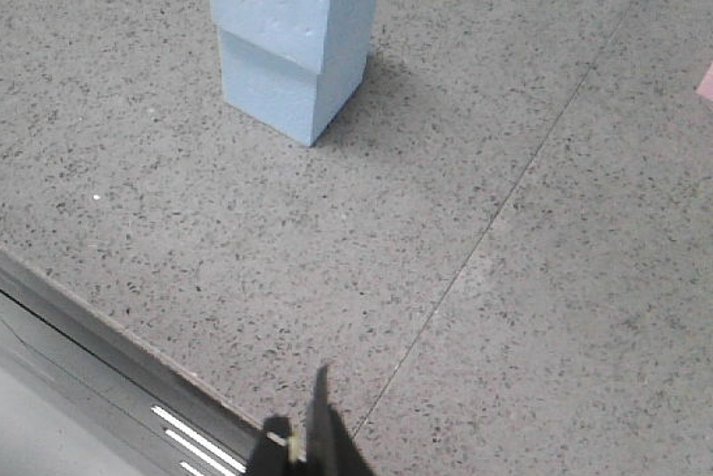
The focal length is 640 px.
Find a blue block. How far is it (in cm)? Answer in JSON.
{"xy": [293, 44], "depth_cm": 29.8}
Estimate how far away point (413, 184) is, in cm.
35.2
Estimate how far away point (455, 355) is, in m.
0.31
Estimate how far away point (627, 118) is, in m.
0.38
